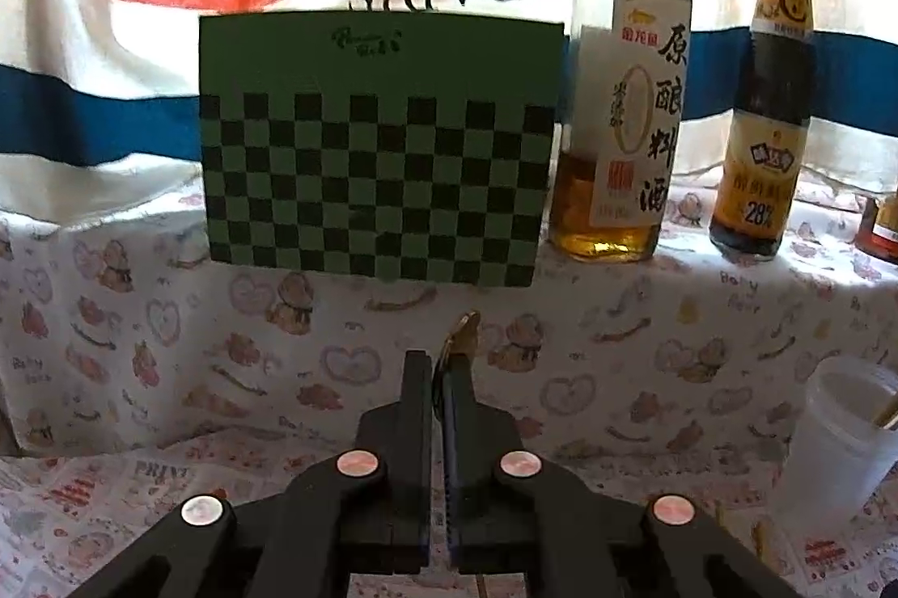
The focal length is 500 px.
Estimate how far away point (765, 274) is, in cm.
27.8
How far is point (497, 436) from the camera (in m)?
0.088
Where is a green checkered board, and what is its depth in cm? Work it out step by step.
Pixel: (334, 181)
Opposite edges: (380, 90), (387, 279)
Size in the image = sqrt((387 - 380)**2 + (279 - 90)**2) = 189 px
Actual size ~ 9.5 cm
Depth = focal length * actual size / size in the image = 500 * 9.5 / 189 = 25.1 cm
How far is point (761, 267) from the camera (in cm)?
28.4
